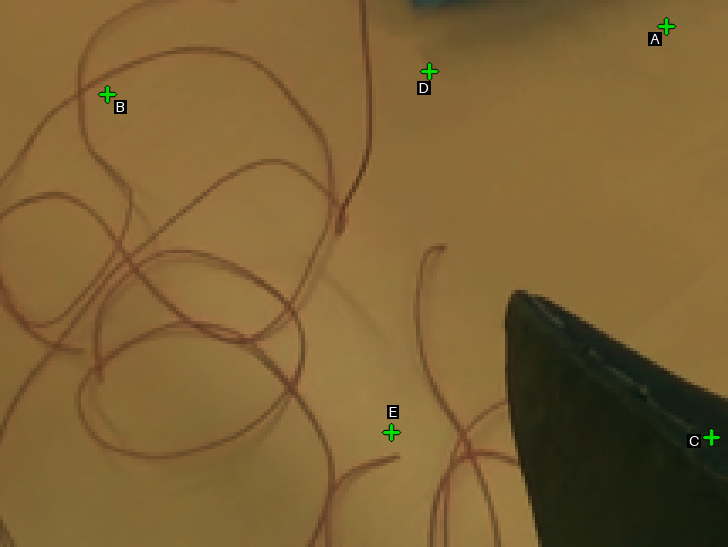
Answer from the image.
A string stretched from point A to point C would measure 12 inches.
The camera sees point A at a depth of 15 inches.
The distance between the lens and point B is 15 inches.
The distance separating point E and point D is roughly 5 inches.
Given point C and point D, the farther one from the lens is point D.
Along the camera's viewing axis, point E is 13 inches out.
